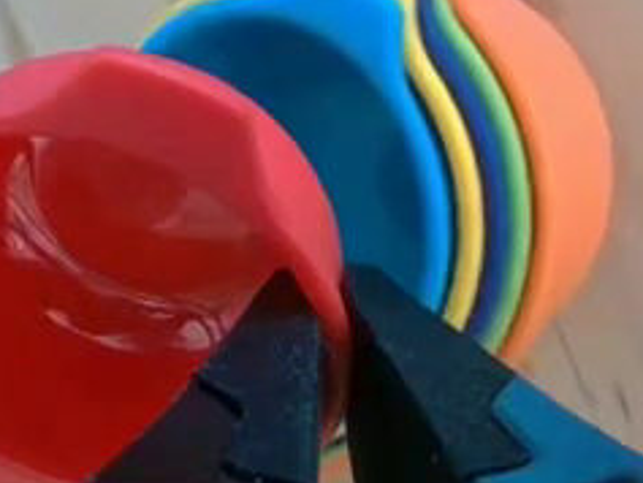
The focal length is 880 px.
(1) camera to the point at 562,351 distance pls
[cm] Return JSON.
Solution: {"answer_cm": 18}
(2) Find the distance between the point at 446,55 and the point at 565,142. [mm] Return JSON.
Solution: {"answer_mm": 29}
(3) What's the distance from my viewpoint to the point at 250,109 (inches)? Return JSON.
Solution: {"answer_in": 4}
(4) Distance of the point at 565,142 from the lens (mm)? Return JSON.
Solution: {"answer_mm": 138}
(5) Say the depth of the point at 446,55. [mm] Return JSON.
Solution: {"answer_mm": 120}
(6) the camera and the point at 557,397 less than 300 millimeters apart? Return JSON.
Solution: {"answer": true}
